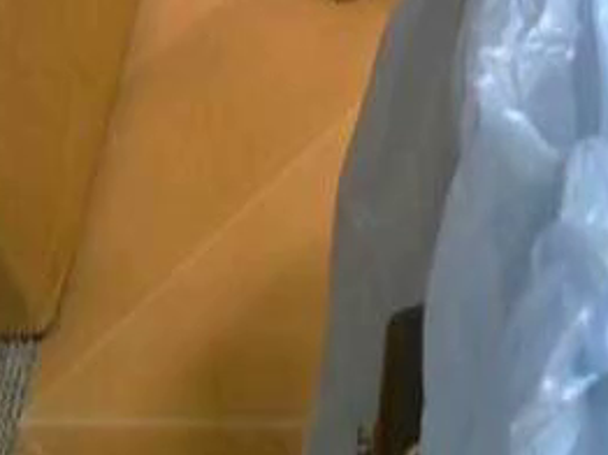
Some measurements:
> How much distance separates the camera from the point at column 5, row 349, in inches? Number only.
20.2
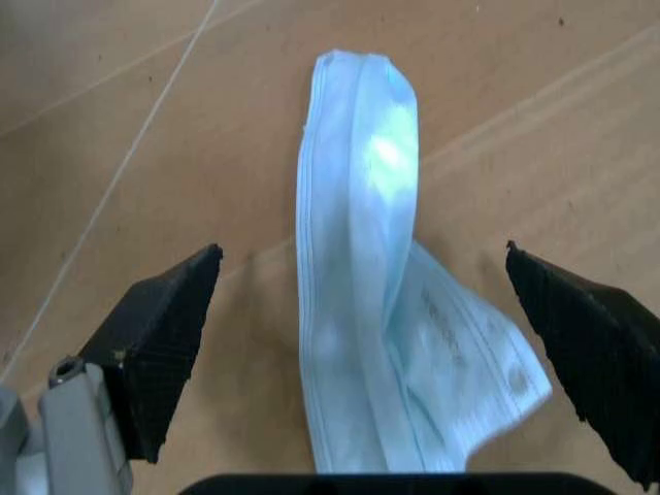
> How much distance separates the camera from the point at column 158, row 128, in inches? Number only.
8.2
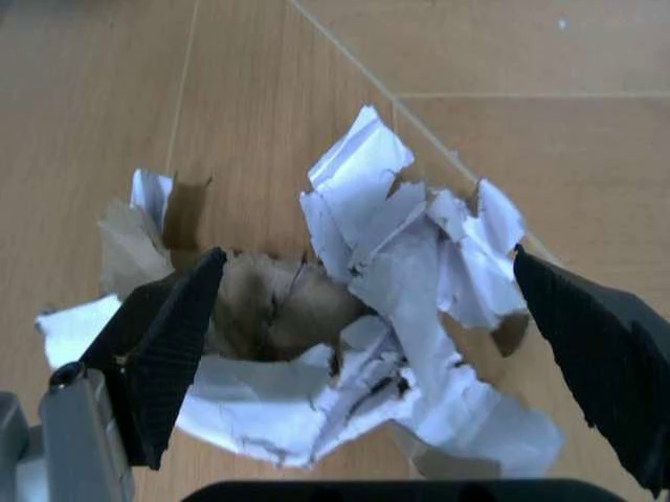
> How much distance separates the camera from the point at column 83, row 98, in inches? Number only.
9.4
